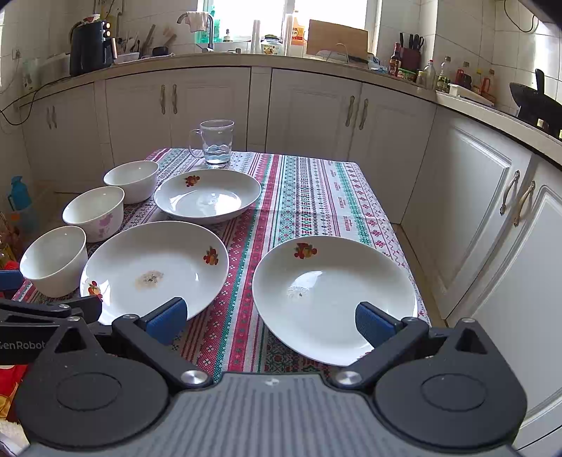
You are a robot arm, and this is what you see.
Seen from the camera, the point at column 171, row 35 lies at a depth of 114.6 centimeters.
The point at column 219, row 341 appears at a camera distance of 23.9 centimeters.
From the camera's viewpoint, the farther of the point at column 141, row 74 and the point at column 361, row 40 is the point at column 361, row 40.
The point at column 285, row 44 sits 116.8 centimeters from the camera.
The point at column 238, row 365 sits 22.1 centimeters from the camera.
The photo places the point at column 249, row 339 at a depth of 24.5 centimeters.
